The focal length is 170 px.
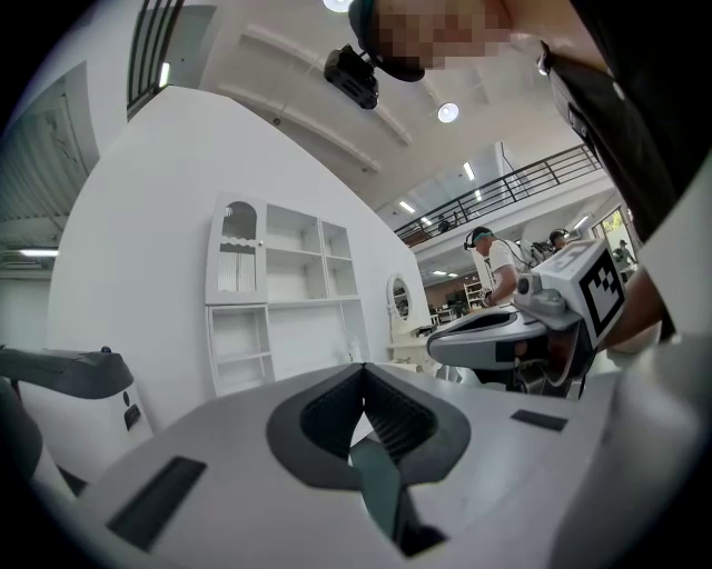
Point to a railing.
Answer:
(523, 183)

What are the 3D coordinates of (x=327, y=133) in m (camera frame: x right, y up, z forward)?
(-0.864, 4.363, 3.930)

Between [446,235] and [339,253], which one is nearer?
[339,253]

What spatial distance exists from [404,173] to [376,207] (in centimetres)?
158.2

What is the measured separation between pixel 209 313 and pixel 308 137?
5570 millimetres

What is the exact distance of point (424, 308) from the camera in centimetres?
280.3

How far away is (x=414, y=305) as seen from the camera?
256.4 cm

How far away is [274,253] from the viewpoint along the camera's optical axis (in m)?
0.982

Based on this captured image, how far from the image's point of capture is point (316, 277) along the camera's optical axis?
1197 mm

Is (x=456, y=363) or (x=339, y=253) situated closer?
(x=456, y=363)

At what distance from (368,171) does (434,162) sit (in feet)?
7.789

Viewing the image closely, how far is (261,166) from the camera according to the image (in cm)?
125.3

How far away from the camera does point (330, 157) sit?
4668 mm

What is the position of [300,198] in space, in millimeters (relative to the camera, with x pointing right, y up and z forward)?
(-551, 832, 1505)

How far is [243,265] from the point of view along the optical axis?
0.761 metres

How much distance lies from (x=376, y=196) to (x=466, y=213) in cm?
322.0

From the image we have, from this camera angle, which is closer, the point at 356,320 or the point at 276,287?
the point at 276,287

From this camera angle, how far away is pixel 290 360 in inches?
41.40
